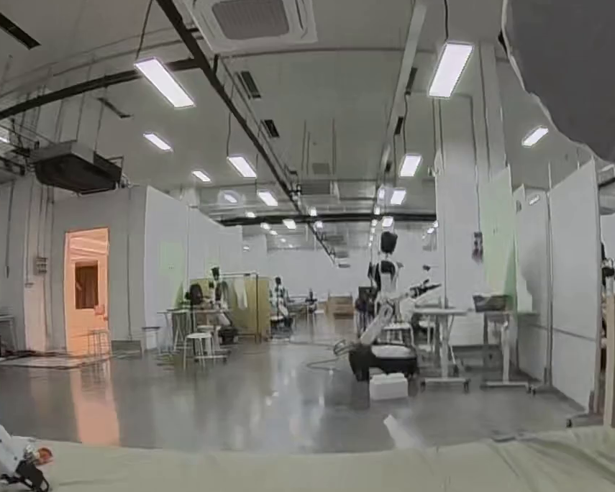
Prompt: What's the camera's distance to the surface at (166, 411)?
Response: 125.6 in

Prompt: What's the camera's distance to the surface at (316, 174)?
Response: 328.5 in

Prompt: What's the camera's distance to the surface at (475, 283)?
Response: 216.0 in

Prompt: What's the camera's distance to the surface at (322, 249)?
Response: 294.3 in

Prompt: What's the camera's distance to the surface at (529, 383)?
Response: 123.9 in

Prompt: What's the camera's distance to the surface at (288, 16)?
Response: 127.9 in

